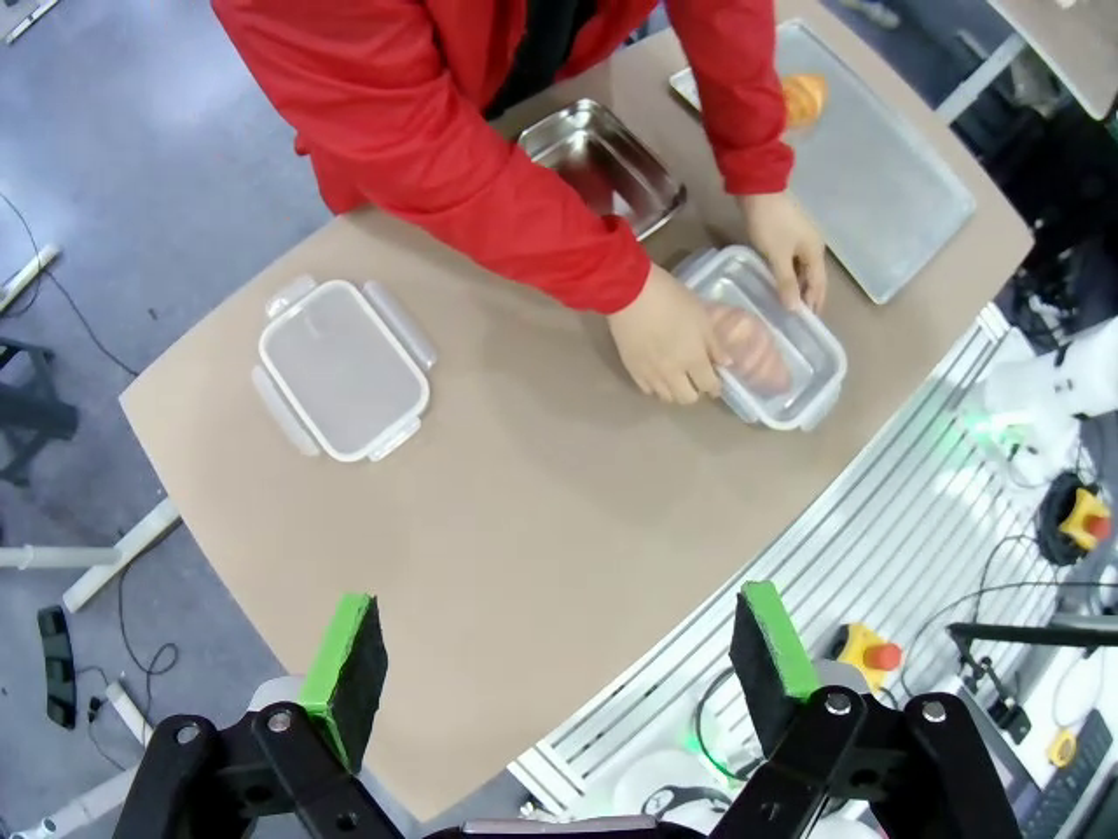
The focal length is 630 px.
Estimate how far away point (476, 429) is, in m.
0.653
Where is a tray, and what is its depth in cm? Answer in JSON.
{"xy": [580, 140], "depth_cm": 72.4}
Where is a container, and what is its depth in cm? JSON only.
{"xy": [731, 275], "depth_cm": 69.4}
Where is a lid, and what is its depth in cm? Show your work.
Pixel: (339, 366)
Opposite edges: (295, 410), (394, 335)
Size in the image = sqrt((394 - 295)^2 + (410 - 335)^2) = 124 px
True size: about 13.3 cm
Depth = focal length * true size / size in the image = 630 * 13.3 / 124 = 67.6 cm
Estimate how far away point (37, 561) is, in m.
0.994
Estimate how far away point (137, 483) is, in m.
1.407
